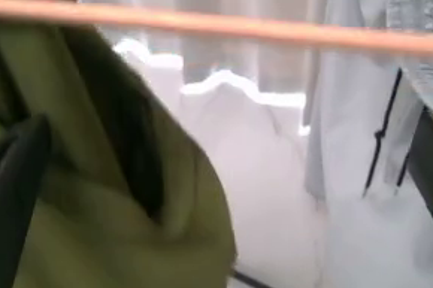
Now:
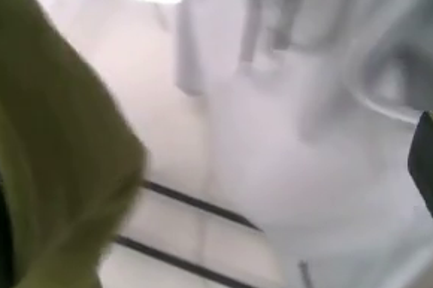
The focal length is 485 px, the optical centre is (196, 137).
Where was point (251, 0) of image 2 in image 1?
[375, 140]
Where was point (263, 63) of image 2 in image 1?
[381, 189]
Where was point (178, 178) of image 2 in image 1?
[287, 279]
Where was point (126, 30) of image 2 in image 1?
[243, 131]
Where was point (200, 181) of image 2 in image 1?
[309, 284]
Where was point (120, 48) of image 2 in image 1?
[236, 148]
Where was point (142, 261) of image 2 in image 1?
out of view
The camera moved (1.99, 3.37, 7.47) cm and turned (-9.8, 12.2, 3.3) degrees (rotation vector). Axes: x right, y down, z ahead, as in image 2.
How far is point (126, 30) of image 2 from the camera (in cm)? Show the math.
Match in image 1: (243, 131)
Lens distortion: small
Corrected for the turn = (243, 131) rotated by (9.8, -12.2, -3.3) degrees = (136, 47)
Parallax in y = 47 - 30 = 17 px
Pixels from centre = 47 - 137 = -90 px
Depth = (focal length * move down - pixels from centre * move ahead) / parallax = (485 * 3.37 - (-90) * 7.47) / 17 = (1634.45 - (-672.3)) / 17 = 2306.75 / 17 = 135.7 cm
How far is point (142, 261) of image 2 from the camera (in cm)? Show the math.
Match in image 1: out of view, so can't triangulate
Depth by eye: about 104.5 cm
